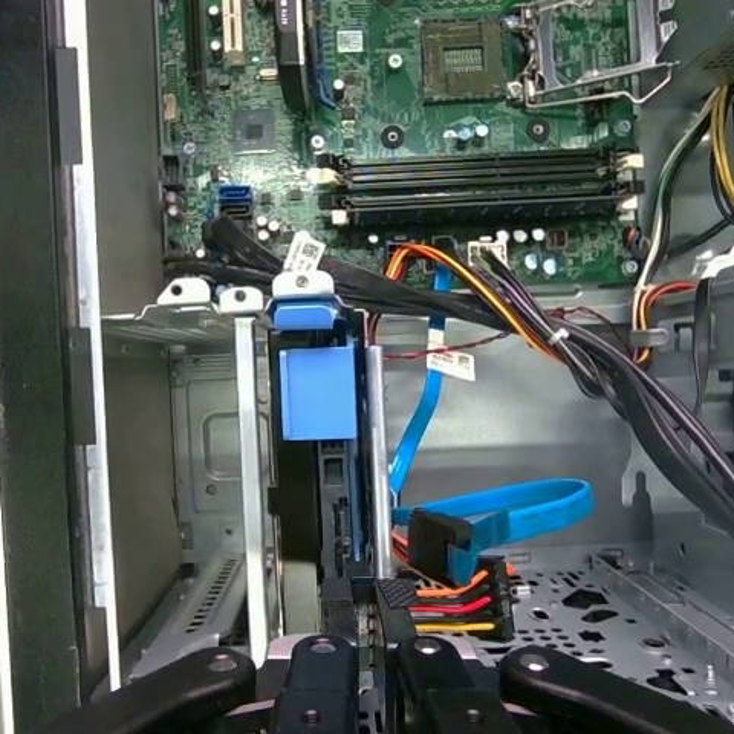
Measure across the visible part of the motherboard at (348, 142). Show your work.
Physical size ≈ 24.4 cm
Edge pixels: (162, 142), (633, 142)
Apparent size = 633 − 162 = 471 px
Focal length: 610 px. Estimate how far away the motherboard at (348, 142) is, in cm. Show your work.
Distance from the camera = focal length × physical size ÷ apparent size = 610 × 24.4 ÷ 471 = 31.6 cm
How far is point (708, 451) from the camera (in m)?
0.22
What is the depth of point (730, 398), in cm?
25.2
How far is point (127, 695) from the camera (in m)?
0.09
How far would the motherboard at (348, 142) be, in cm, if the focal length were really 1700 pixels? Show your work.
Distance from the camera = focal length × physical size ÷ apparent size = 1700 × 24.4 ÷ 471 = 88.1 cm
